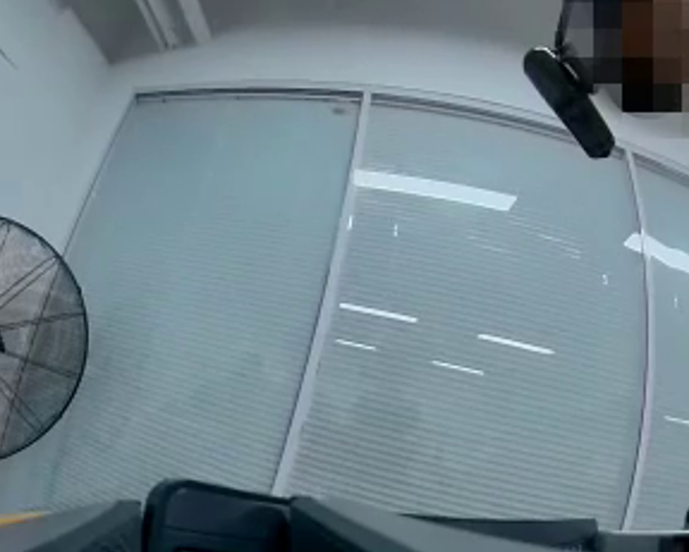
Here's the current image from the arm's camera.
Q1. I need the actual distance from the point at column 343, row 92 to the point at column 192, row 240, not the on-screen one. [mm] Roughly is fine.
A1. about 846 mm

Q2. Need to know the nearer one: the point at column 343, row 92 or the point at column 465, row 311.
A2. the point at column 465, row 311

Q3. Could you tell me how far apart the point at column 25, row 142 and the point at column 211, row 481 really are, in mm? Roughly is fine.
A3. about 1487 mm

Q4. Report the depth value at the point at column 25, row 142. [mm] Roughly is fine.
A4. about 1046 mm

Q5. How far back from the lens is the point at column 192, row 240, in mm? Roughly is fine.
A5. about 1189 mm

Q6. Seen from the camera, which is farther off, the point at column 211, row 481 or the point at column 539, row 364?
A6. the point at column 539, row 364

Q7. Say how far the point at column 465, row 311 is from the point at column 539, row 364. [mm] Roughly is fine.
A7. about 275 mm

Q8. How far away does the point at column 58, row 237 sit from the point where this was shot, in mm? Roughly is fine.
A8. about 1146 mm

